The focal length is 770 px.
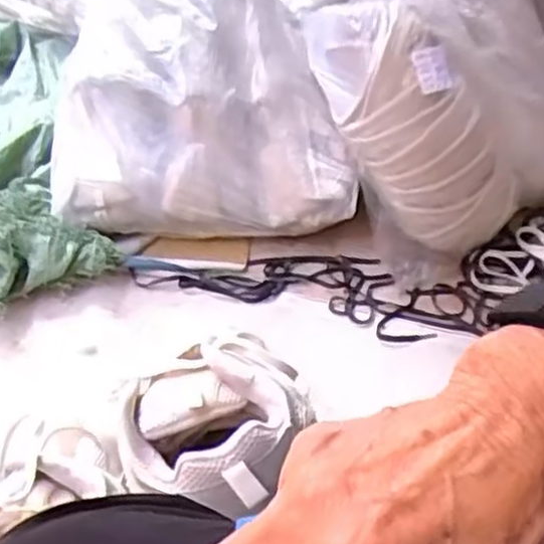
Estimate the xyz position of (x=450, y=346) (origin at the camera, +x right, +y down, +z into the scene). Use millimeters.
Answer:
(220, 91, 935)

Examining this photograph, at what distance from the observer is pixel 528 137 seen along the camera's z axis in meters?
1.02

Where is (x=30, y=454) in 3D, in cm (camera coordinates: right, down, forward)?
(-16.9, 12.7, 53.1)

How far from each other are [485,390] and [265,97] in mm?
852

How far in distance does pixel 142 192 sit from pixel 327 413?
1.265 ft

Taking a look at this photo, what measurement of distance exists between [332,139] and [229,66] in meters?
0.17

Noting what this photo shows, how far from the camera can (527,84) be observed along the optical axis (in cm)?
100.4

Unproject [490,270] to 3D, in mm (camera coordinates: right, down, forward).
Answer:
(291, -1, 1021)

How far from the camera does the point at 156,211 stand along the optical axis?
1.04 meters

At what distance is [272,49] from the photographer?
108.2 centimetres

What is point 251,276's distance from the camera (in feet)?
3.37

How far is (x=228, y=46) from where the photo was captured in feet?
3.46

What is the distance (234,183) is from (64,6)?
0.70m

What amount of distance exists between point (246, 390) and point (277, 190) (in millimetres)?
550

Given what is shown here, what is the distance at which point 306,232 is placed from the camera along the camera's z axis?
1.08 metres

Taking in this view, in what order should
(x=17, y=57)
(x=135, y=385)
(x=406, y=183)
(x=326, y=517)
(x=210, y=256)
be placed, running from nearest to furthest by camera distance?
(x=326, y=517) → (x=135, y=385) → (x=406, y=183) → (x=210, y=256) → (x=17, y=57)

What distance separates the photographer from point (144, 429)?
50.5 centimetres

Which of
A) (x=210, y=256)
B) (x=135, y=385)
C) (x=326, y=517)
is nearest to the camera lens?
(x=326, y=517)

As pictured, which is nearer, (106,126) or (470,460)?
(470,460)

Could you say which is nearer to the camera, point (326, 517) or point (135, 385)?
point (326, 517)

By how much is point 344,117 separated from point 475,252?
25.7 centimetres

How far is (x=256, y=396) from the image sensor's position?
50.9 centimetres

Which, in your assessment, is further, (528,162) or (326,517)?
(528,162)
